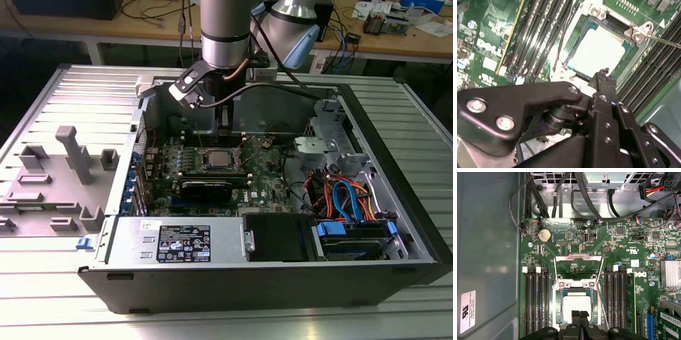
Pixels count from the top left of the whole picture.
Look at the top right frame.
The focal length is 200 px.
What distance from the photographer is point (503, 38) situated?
21.1 cm

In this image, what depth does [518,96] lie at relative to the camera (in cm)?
8.9

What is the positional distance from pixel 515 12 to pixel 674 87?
180mm

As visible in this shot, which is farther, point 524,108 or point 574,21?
point 574,21

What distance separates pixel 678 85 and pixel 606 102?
0.127 meters

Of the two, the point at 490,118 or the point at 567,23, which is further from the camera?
the point at 567,23

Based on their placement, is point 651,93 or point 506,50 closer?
point 506,50

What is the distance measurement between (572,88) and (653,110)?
0.484 ft

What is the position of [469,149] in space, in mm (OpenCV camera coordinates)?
(-33, 22, 69)

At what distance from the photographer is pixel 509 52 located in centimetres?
19.8

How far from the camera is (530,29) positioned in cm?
19.9

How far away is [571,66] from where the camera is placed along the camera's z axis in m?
0.210

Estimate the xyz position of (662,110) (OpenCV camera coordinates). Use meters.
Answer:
(0.104, 0.029, 0.215)

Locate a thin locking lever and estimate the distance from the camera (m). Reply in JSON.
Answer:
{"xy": [674, 43], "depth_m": 0.144}

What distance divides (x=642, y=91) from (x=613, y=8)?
94mm

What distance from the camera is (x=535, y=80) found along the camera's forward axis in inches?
8.79

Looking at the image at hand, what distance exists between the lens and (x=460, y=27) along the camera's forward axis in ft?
0.689

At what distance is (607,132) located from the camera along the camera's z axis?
91 millimetres
